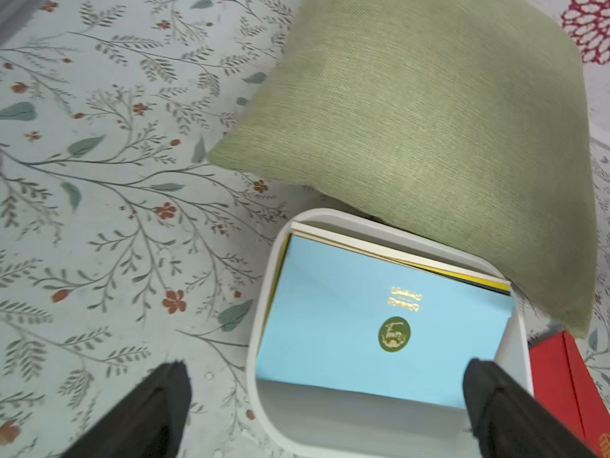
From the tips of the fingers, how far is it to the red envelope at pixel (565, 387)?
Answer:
about 408 mm
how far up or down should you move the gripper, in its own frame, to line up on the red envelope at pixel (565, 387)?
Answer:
265 mm down
